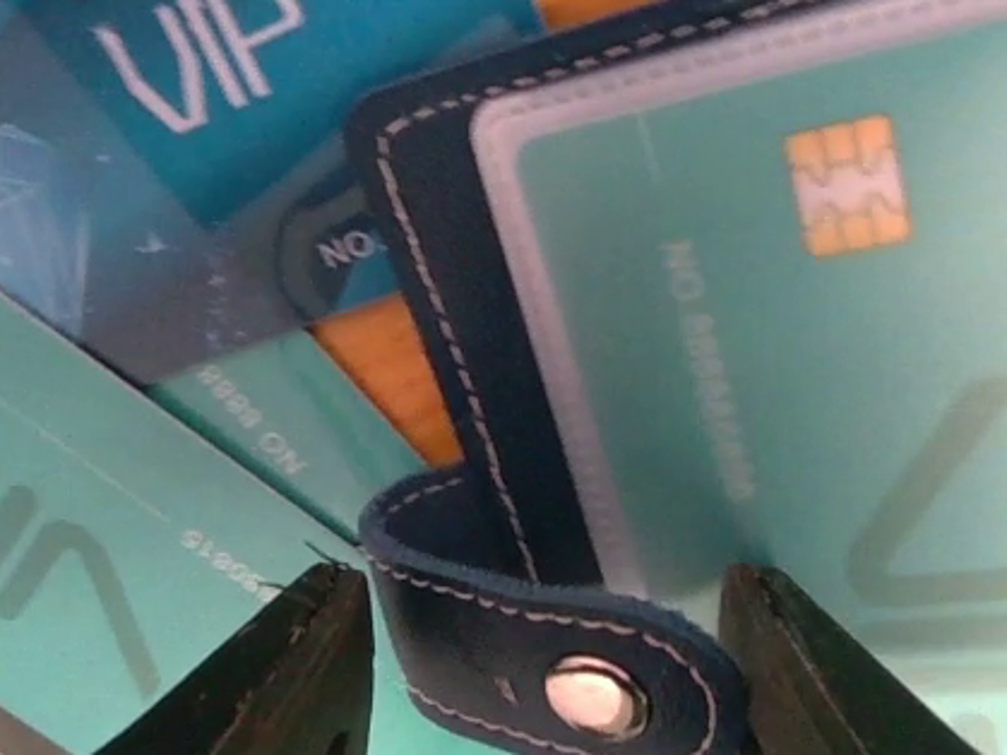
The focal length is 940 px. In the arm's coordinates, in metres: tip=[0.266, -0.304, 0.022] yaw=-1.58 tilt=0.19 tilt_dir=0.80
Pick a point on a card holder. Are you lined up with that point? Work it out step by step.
Card holder: at (484, 547)
Where the gripper would land: (544, 619)
Offset right in the picture: about -0.007 m
Offset up in the picture: about 0.004 m
Picture right, in the arm's axes = (cos(yaw), sin(yaw)) = (cos(-1.58), sin(-1.58)) = (-0.009, -1.000)
Picture up, in the arm's axes = (-sin(yaw), cos(yaw)) = (1.000, -0.009)
Move = offset right * picture right + offset up * picture up = -0.007 * (-0.009, -1.000) + 0.004 * (1.000, -0.009) = (0.004, 0.007) m
Goal = tip + move = (0.266, -0.304) + (0.004, 0.007) = (0.270, -0.297) m
Length of the move = sqrt(0.004^2 + 0.007^2) = 0.008 m
Lined up (within 0.02 m)? 0.008 < 0.02, so yes
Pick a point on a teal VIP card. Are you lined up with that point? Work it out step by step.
Teal VIP card: at (873, 316)
Where the gripper would land: (544, 619)
Offset right in the picture: about 0.028 m
Offset up in the picture: about 0.035 m
Picture right, in the arm's axes = (cos(yaw), sin(yaw)) = (cos(-1.58), sin(-1.58)) = (-0.009, -1.000)
Picture up, in the arm's axes = (-sin(yaw), cos(yaw)) = (1.000, -0.009)
Move = offset right * picture right + offset up * picture up = 0.028 * (-0.009, -1.000) + 0.035 * (1.000, -0.009) = (0.035, -0.028) m
Goal = tip + move = (0.266, -0.304) + (0.035, -0.028) = (0.301, -0.332) m
Length of the move = sqrt(0.035^2 + (-0.028)^2) = 0.045 m
Lined up (within 0.02 m)? 0.045 >= 0.02, so no
